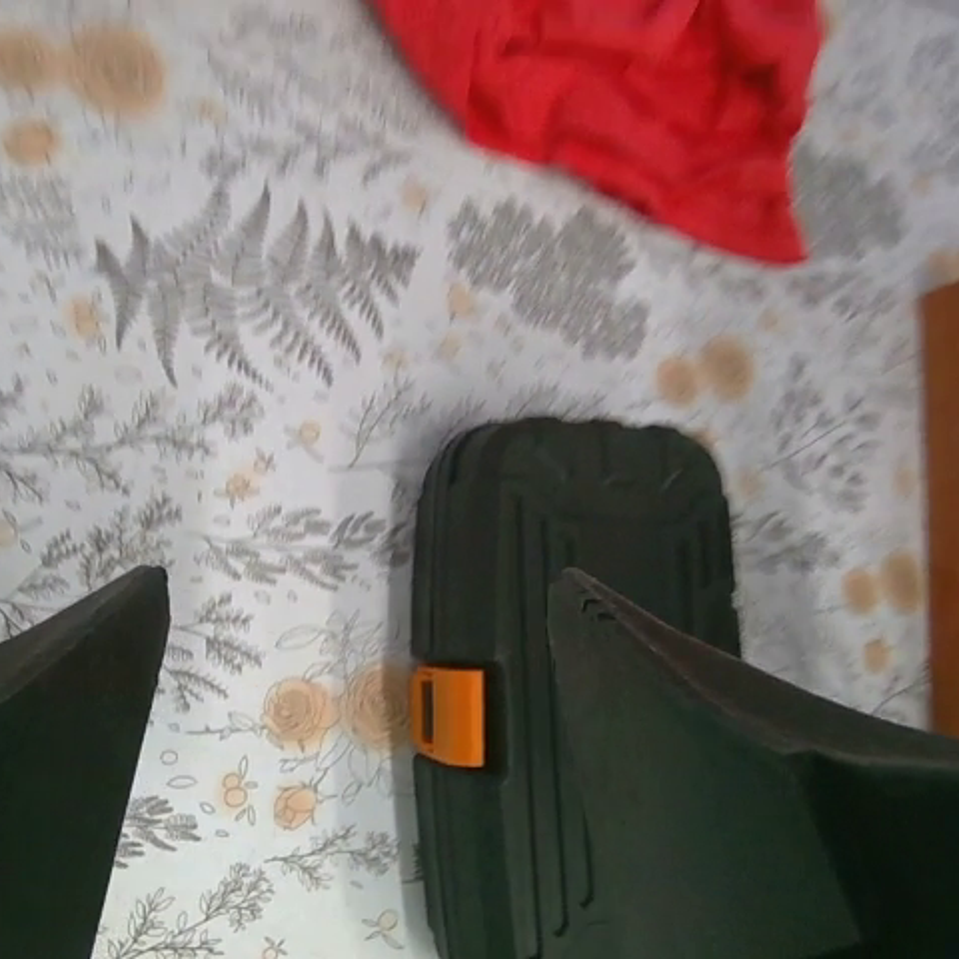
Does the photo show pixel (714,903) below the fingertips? Yes.
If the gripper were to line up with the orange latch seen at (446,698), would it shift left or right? Hmm, right.
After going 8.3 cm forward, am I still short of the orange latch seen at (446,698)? No
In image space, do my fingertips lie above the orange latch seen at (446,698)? Yes.
